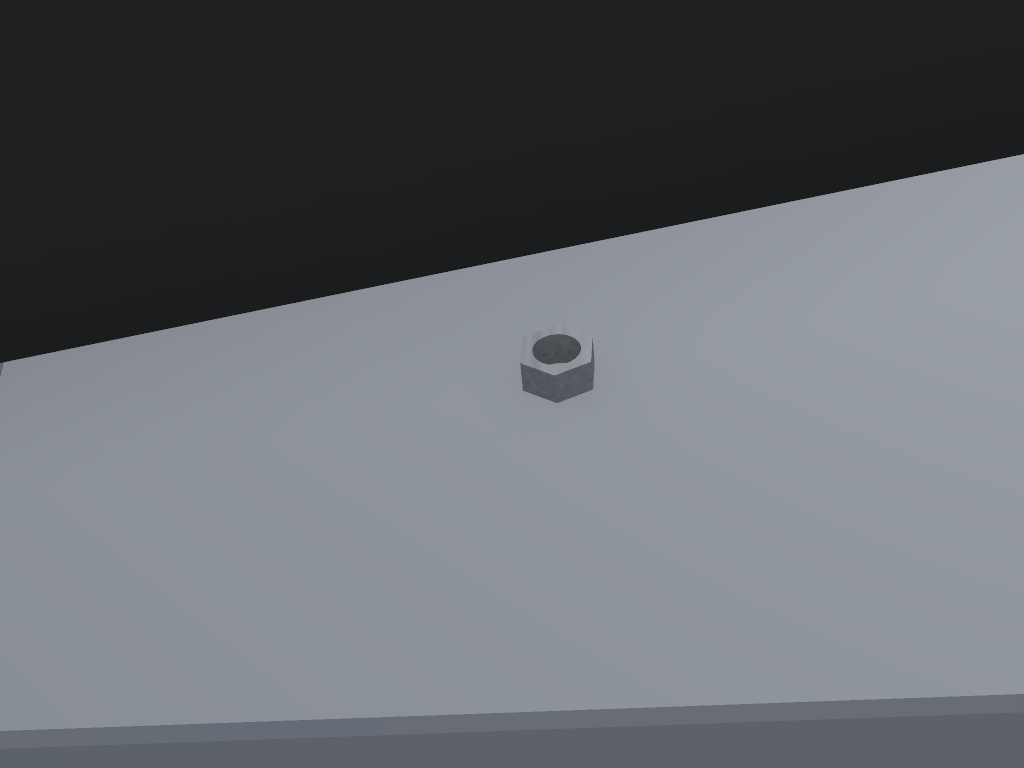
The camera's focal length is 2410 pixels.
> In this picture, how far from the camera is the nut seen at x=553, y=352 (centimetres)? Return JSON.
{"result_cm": 44.3}
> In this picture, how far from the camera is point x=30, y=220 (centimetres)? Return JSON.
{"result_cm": 44.0}
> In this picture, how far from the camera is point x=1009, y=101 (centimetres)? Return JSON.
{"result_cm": 47.5}
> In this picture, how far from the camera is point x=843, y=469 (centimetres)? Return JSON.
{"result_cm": 41.7}
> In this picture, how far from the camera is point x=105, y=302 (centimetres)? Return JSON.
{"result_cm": 45.5}
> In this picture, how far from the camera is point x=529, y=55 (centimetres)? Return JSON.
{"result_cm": 44.3}
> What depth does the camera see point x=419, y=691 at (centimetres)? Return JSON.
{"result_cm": 38.4}
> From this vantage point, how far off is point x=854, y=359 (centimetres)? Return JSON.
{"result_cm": 43.9}
